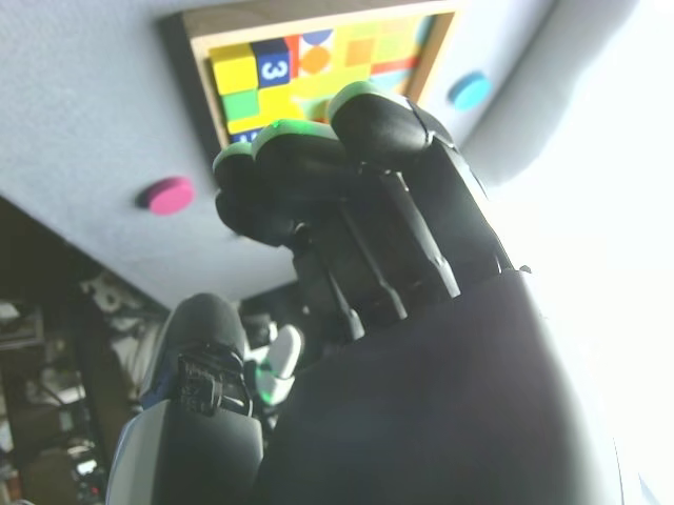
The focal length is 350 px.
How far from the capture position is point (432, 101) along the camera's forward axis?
16.40 inches
